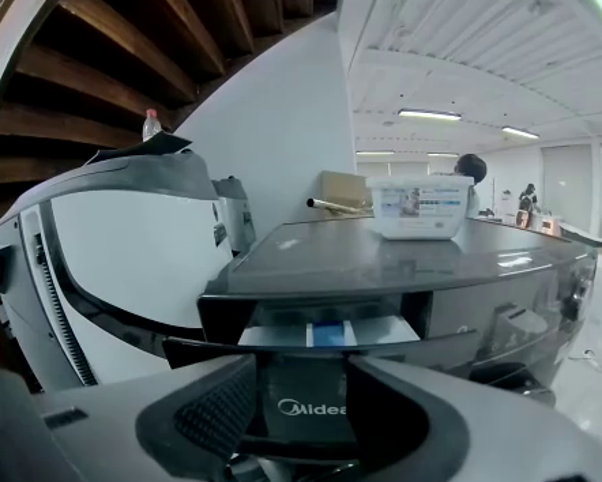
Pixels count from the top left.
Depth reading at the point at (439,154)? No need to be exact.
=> 4.3 m
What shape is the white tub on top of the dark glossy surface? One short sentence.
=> It's roughly rectangular, tapering slightly towards the bottom.
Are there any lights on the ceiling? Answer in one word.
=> Yes
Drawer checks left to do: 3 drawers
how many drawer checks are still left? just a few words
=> 3 drawers left
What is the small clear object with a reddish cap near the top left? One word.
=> Bottle
